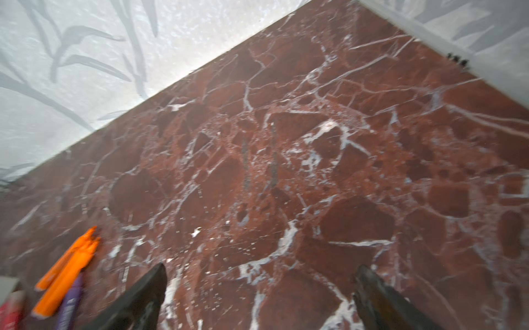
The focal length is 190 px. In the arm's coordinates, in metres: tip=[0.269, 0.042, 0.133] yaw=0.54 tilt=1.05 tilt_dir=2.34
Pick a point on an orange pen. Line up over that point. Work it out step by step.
Orange pen: pixel (45, 282)
Going straight down, the gripper lands at: (299, 279)
Error right in the image ≈ -0.428 m
Error up in the image ≈ 0.001 m
Image right, in the arm's axes = (cos(yaw), sin(yaw)) = (cos(0.54), sin(0.54)) = (0.858, 0.514)
Image up, in the arm's axes = (-sin(yaw), cos(yaw)) = (-0.514, 0.858)
Move = error right · image right + error up · image up = -0.428 · (0.858, 0.514) + 0.001 · (-0.514, 0.858) = (-0.368, -0.219) m
Target = tip + move = (0.269, 0.042) + (-0.368, -0.219) = (-0.099, -0.177) m
Length of the move = √((-0.368)² + (-0.219)²) = 0.428 m
Lined up to begin with (within 0.02 m)? 0.428 ≥ 0.02, so no
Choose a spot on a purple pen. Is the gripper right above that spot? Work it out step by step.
Purple pen: pixel (70, 303)
Going straight down, the gripper lands at: (299, 279)
Error right in the image ≈ -0.341 m
Error up in the image ≈ -0.024 m
Image right, in the arm's axes = (cos(yaw), sin(yaw)) = (cos(0.54), sin(0.54)) = (0.858, 0.514)
Image up, in the arm's axes = (-sin(yaw), cos(yaw)) = (-0.514, 0.858)
Move = error right · image right + error up · image up = -0.341 · (0.858, 0.514) + (-0.024) · (-0.514, 0.858) = (-0.280, -0.196) m
Target = tip + move = (0.269, 0.042) + (-0.280, -0.196) = (-0.011, -0.154) m
Length of the move = √((-0.280)² + (-0.196)²) = 0.342 m
Lined up (within 0.02 m)? 0.342 ≥ 0.02, so no
